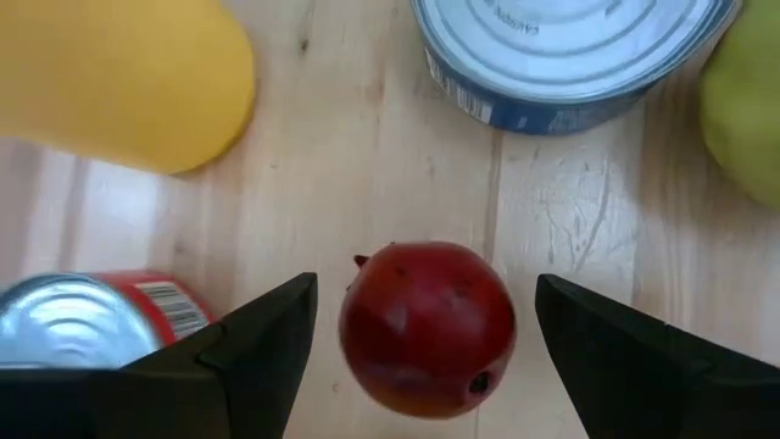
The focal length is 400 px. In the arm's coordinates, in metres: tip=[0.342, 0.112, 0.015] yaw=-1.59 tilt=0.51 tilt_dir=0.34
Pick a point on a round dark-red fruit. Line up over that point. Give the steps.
Round dark-red fruit: pixel (425, 328)
Going straight down, the gripper lands at: (428, 289)
Offset right in the picture ≈ 0.001 m
Offset up in the picture ≈ -0.007 m
Picture right, in the arm's axes = (cos(yaw), sin(yaw)) = (cos(-1.59), sin(-1.59)) = (-0.019, -1.000)
Picture up, in the arm's axes = (-sin(yaw), cos(yaw)) = (1.000, -0.019)
Move = offset right · picture right + offset up · picture up = 0.001 · (-0.019, -1.000) + (-0.007) · (1.000, -0.019) = (-0.007, -0.001) m
New position = tip + move = (0.342, 0.112) + (-0.007, -0.001) = (0.335, 0.111) m
Length of the move = √((-0.007)² + (-0.001)²) = 0.007 m
Lined up already (within 0.02 m)? 0.007 < 0.02, so yes
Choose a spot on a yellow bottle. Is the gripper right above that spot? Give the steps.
Yellow bottle: pixel (122, 79)
Going straight down, the gripper lands at: (428, 289)
Offset right in the picture ≈ -0.077 m
Offset up in the picture ≈ 0.055 m
Picture right, in the arm's axes = (cos(yaw), sin(yaw)) = (cos(-1.59), sin(-1.59)) = (-0.019, -1.000)
Picture up, in the arm's axes = (-sin(yaw), cos(yaw)) = (1.000, -0.019)
Move = offset right · picture right + offset up · picture up = -0.077 · (-0.019, -1.000) + 0.055 · (1.000, -0.019) = (0.056, 0.076) m
New position = tip + move = (0.342, 0.112) + (0.056, 0.076) = (0.398, 0.188) m
Length of the move = √(0.056² + 0.076²) = 0.094 m
Lined up (within 0.02 m)? 0.094 ≥ 0.02, so no
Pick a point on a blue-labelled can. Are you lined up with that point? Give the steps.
Blue-labelled can: pixel (573, 49)
Going straight down, the gripper lands at: (428, 289)
Offset right in the picture ≈ 0.039 m
Offset up in the picture ≈ 0.065 m
Picture right, in the arm's axes = (cos(yaw), sin(yaw)) = (cos(-1.59), sin(-1.59)) = (-0.019, -1.000)
Picture up, in the arm's axes = (-sin(yaw), cos(yaw)) = (1.000, -0.019)
Move = offset right · picture right + offset up · picture up = 0.039 · (-0.019, -1.000) + 0.065 · (1.000, -0.019) = (0.064, -0.040) m
New position = tip + move = (0.342, 0.112) + (0.064, -0.040) = (0.406, 0.072) m
Length of the move = √(0.064² + (-0.040)²) = 0.075 m
Lined up (within 0.02 m)? 0.075 ≥ 0.02, so no
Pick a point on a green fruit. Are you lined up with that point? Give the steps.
Green fruit: pixel (745, 110)
Going straight down, the gripper lands at: (428, 289)
Offset right in the picture ≈ 0.072 m
Offset up in the picture ≈ 0.042 m
Picture right, in the arm's axes = (cos(yaw), sin(yaw)) = (cos(-1.59), sin(-1.59)) = (-0.019, -1.000)
Picture up, in the arm's axes = (-sin(yaw), cos(yaw)) = (1.000, -0.019)
Move = offset right · picture right + offset up · picture up = 0.072 · (-0.019, -1.000) + 0.042 · (1.000, -0.019) = (0.041, -0.073) m
New position = tip + move = (0.342, 0.112) + (0.041, -0.073) = (0.383, 0.039) m
Length of the move = √(0.041² + (-0.073)²) = 0.084 m
Lined up (within 0.02 m)? 0.084 ≥ 0.02, so no
